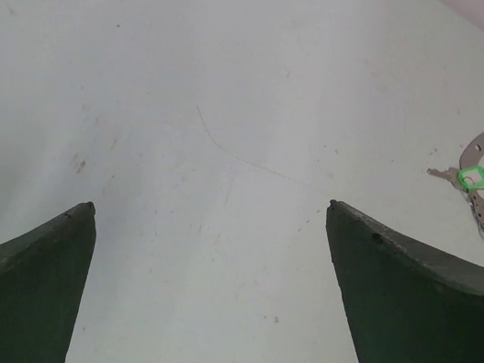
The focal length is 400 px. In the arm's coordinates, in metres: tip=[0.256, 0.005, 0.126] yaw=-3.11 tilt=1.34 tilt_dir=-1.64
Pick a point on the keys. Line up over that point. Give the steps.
Keys: at (473, 176)
Going straight down, the gripper lands at: (140, 272)
Gap right in the picture ≈ 0.352 m
Gap up in the picture ≈ 0.123 m
Picture right, in the arm's axes = (cos(yaw), sin(yaw)) = (cos(-3.11), sin(-3.11)) = (-1.000, -0.032)
Picture up, in the arm's axes = (-sin(yaw), cos(yaw)) = (0.032, -1.000)
Move = gap right × picture right + gap up × picture up = 0.352 × (-1.000, -0.032) + 0.123 × (0.032, -1.000) = (-0.348, -0.134) m
Target = tip + move = (0.256, 0.005) + (-0.348, -0.134) = (-0.092, -0.129) m
Length of the move = √((-0.348)² + (-0.134)²) = 0.373 m
Lined up to begin with (within 0.02 m)? 0.373 ≥ 0.02, so no
